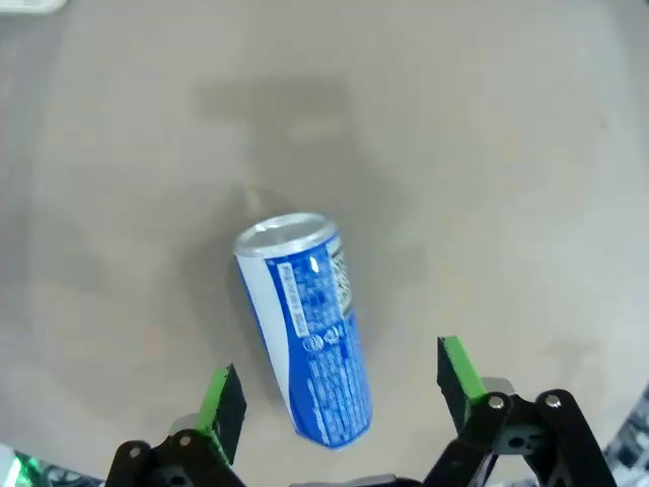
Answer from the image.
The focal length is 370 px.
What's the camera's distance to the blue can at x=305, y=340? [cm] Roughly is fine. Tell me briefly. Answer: About 17 centimetres from the camera.
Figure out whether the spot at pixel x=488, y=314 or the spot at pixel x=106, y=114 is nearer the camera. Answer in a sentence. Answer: The spot at pixel x=106, y=114 is in front.
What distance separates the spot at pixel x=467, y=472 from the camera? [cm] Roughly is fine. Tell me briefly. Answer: Somewhere near 7 centimetres.
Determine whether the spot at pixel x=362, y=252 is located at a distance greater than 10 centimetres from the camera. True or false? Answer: True.
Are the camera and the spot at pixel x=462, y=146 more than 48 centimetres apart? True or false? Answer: False.
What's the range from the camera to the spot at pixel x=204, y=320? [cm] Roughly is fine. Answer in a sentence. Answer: The depth is 21 centimetres.
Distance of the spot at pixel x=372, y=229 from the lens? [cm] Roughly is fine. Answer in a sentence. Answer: It's 22 centimetres away.
